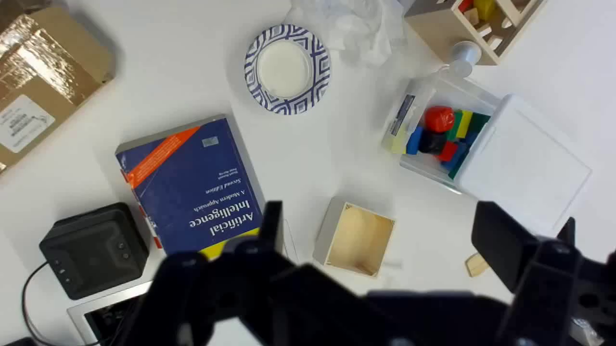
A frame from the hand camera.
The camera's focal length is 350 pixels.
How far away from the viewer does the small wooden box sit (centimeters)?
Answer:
79.6 cm
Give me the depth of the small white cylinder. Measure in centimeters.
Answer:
58.1 cm
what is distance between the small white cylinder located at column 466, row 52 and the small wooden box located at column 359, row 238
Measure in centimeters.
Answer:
43.2 cm
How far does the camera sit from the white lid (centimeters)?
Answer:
71.5 cm
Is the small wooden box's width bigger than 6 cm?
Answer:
yep
